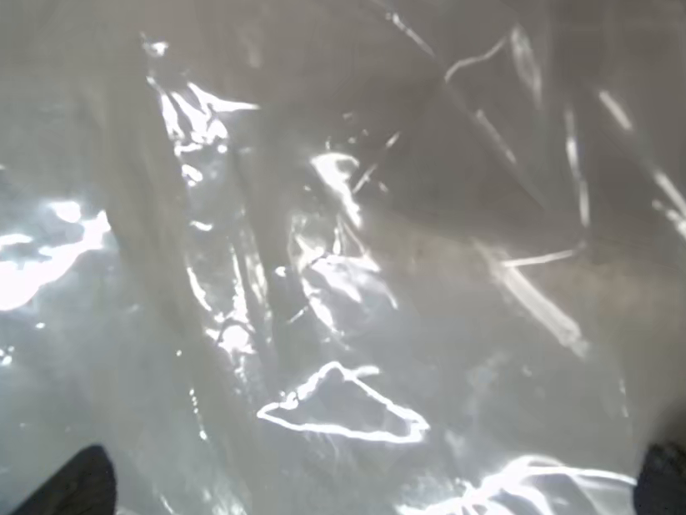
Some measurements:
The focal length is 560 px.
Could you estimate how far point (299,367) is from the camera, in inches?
5.3 in
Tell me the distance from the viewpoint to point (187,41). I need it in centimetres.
10.8 cm
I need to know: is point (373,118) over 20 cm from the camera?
no
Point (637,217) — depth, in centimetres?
8.4 cm
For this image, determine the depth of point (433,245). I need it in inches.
4.1 in
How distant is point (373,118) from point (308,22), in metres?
0.019 m
